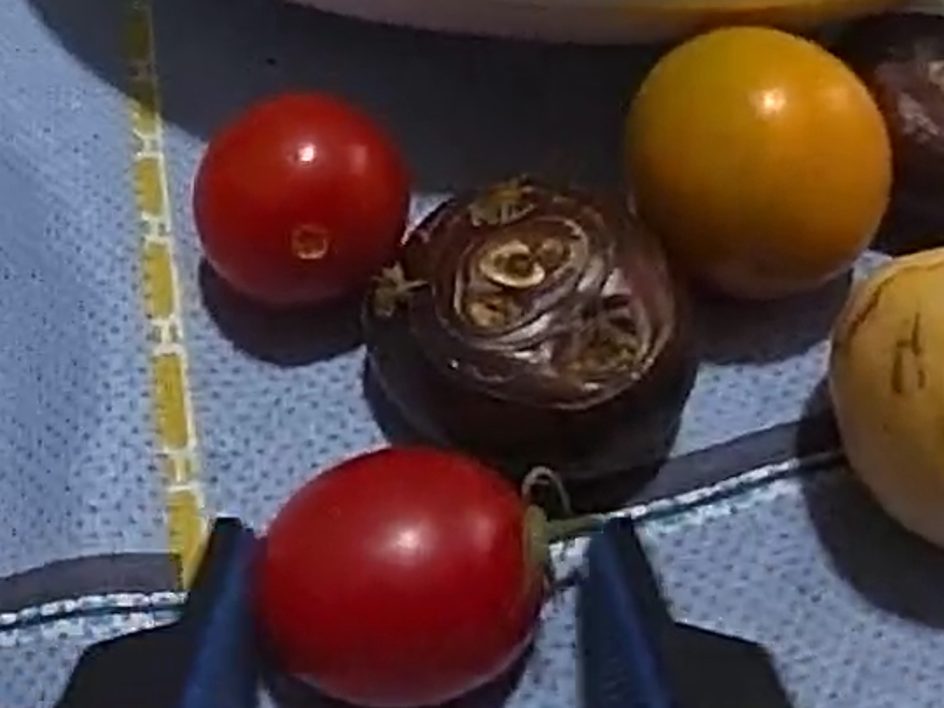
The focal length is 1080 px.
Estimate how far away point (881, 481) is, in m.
0.116
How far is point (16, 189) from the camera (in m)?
0.172
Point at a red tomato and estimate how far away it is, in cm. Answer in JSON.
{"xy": [305, 180], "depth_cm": 13.9}
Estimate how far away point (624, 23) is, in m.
0.150
